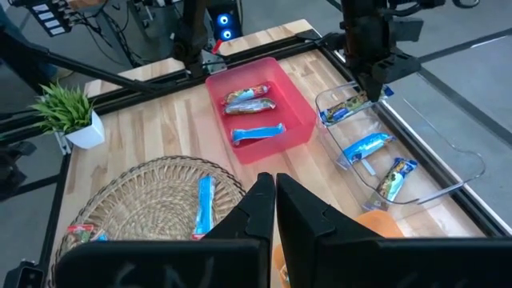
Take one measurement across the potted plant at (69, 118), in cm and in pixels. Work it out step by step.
True size ≈ 10.2 cm
Opposite edges: (63, 133), (81, 91)
Size in pixels = √((81 - 63)² + (133 - 91)²) = 46 px
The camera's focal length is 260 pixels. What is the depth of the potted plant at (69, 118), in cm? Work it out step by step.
Distance = focal length × true size / size in pixels = 260 × 10.2 / 46 = 57.7 cm
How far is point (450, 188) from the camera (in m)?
0.441
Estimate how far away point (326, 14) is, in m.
2.603
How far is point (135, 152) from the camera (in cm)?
61.7
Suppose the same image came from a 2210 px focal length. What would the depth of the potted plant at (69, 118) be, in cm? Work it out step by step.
Distance = focal length × true size / size in pixels = 2210 × 10.2 / 46 = 490.0 cm
